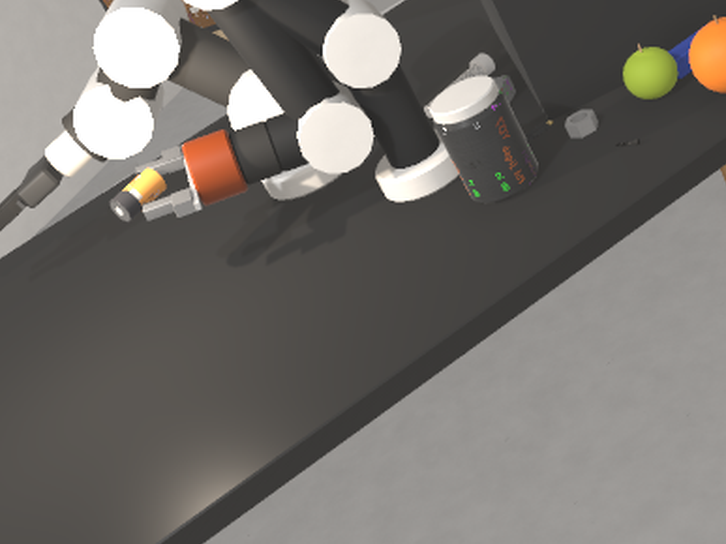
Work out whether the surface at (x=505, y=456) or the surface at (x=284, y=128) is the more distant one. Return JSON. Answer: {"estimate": "surface at (x=505, y=456)"}
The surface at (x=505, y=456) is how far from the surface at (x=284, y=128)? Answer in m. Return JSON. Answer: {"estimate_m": 0.98}
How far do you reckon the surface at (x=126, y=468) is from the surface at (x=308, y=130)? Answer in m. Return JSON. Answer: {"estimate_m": 0.42}
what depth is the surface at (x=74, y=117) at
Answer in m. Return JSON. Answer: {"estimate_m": 1.58}
